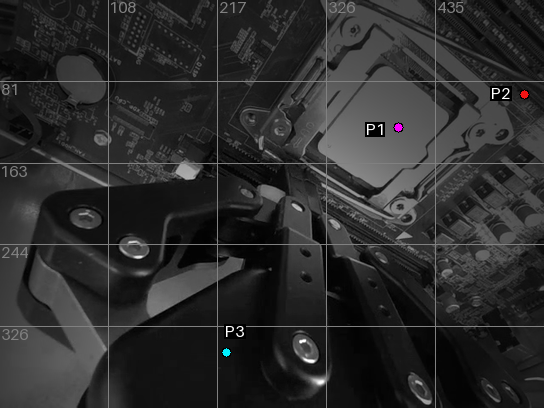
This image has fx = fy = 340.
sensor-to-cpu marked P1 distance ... 5.4 inches
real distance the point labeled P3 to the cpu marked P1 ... 4.5 inches
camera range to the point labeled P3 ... 2.5 inches
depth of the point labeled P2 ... 5.3 inches
